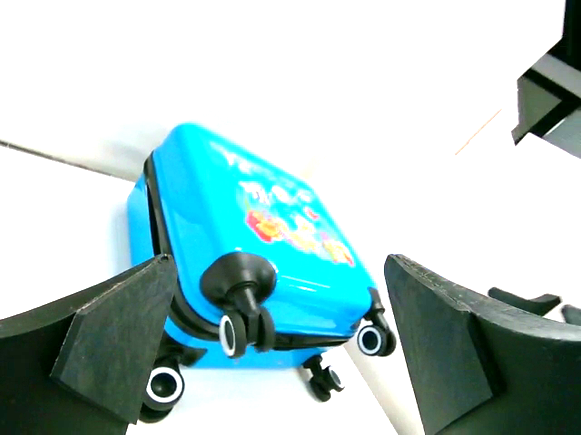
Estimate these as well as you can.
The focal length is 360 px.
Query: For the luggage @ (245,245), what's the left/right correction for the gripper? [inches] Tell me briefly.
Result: It comes to 2.2 in left.
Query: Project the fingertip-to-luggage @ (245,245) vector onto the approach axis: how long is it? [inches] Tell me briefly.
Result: Roughly 7.5 in.
